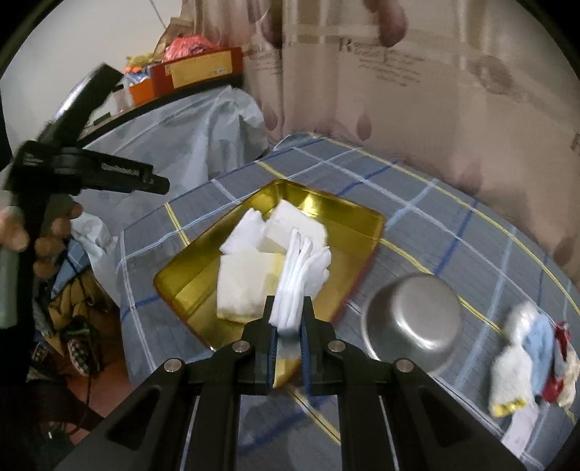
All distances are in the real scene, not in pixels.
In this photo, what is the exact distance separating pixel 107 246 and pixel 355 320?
0.847 m

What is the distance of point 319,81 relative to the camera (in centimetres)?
46.9

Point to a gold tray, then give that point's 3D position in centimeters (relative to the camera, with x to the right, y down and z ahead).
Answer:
(348, 214), at (8.2, -4.3, 29.9)

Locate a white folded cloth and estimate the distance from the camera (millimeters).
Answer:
(303, 265), 126 millimeters

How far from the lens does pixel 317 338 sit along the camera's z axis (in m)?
0.083

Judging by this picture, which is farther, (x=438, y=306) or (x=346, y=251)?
(x=346, y=251)

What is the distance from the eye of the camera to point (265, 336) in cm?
8.6

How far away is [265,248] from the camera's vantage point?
0.253 metres

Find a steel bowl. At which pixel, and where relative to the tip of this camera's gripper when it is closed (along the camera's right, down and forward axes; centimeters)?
(413, 319), offset (11.5, 3.2, 4.6)

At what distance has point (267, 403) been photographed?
6.55 inches

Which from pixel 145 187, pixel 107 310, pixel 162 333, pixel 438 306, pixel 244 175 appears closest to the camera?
pixel 145 187

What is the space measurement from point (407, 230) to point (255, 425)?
1.060ft

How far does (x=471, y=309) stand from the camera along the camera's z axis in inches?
8.21

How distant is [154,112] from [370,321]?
84.6cm

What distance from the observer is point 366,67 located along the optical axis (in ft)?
1.192

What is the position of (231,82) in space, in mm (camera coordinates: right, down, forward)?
(-225, -643, 687)

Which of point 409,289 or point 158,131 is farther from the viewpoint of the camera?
point 158,131

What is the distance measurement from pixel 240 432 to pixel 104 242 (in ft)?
2.637

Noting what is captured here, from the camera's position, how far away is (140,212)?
0.727 m

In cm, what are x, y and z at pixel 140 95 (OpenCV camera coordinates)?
(-65.5, -66.5, 65.2)
